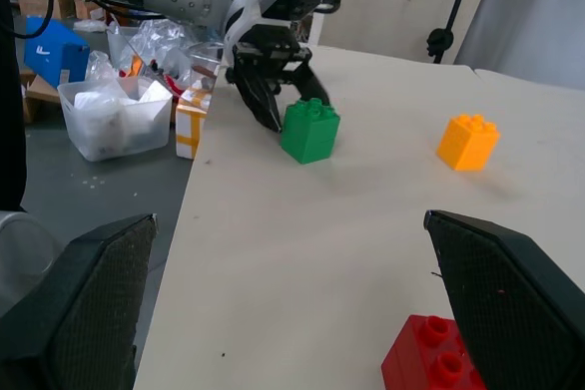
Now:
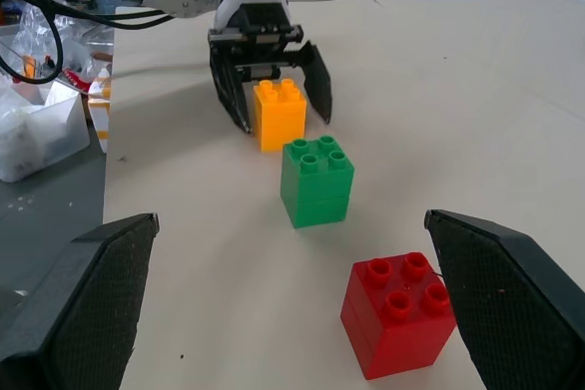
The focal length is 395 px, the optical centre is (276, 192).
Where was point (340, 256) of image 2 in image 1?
[392, 308]
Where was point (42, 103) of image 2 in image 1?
[137, 98]
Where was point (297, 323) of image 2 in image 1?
[338, 360]
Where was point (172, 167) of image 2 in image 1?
[250, 182]
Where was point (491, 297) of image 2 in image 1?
on the gripper
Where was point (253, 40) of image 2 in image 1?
moved
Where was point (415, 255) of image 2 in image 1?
hidden
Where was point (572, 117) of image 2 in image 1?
out of view
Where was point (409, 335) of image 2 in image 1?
out of view
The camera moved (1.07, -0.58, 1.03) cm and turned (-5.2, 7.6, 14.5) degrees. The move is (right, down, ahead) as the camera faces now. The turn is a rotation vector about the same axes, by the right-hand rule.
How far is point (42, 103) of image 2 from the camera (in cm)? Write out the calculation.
Match in image 1: (137, 98)
Lens distortion: small
Without the rotation = (137, 98) rotated by (5.2, -7.6, -14.5) degrees = (45, 101)
Shift in x = 45 - 42 = 3 px, too small to triangulate
Depth by eye ≈ 121.0 cm
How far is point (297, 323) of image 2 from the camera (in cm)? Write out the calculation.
Match in image 1: (338, 360)
Lens distortion: small
Without the rotation = (338, 360) rotated by (5.2, -7.6, -14.5) degrees = (318, 304)
Shift in x = 318 - 297 = 21 px
Pixels from centre = 318 - 276 = 42 px
Depth = (focal length × move right - pixels from centre × move ahead) / shift = (395 × 1.07 - 42 × 1.03) / 21 = (422.65 - 43.26) / 21 = 379.39 / 21 = 18.1 cm
